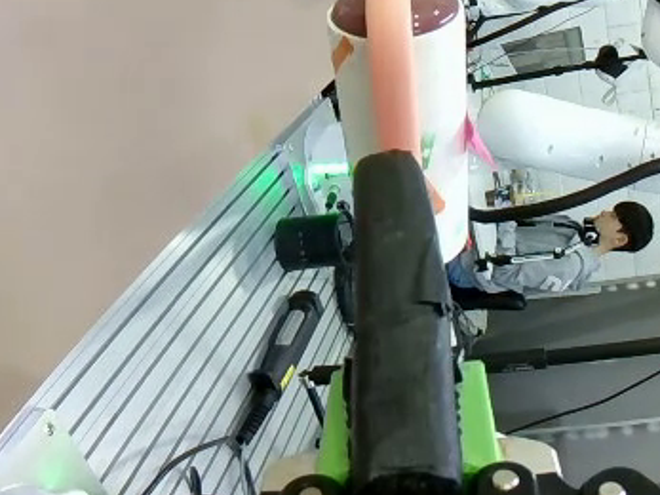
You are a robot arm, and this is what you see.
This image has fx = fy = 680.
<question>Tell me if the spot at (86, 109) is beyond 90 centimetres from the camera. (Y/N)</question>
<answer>N.</answer>
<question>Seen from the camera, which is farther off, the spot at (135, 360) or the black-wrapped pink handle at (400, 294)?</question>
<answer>The more distant is the spot at (135, 360).</answer>
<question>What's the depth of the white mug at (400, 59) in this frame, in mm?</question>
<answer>I'd say 172 millimetres.</answer>
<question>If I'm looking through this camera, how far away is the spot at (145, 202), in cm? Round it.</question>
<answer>I'd say 49 centimetres.</answer>
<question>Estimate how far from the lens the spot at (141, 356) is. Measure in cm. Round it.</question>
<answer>I'd estimate 68 centimetres.</answer>
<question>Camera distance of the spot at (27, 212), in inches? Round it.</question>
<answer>The spot at (27, 212) sits about 15 inches away.</answer>
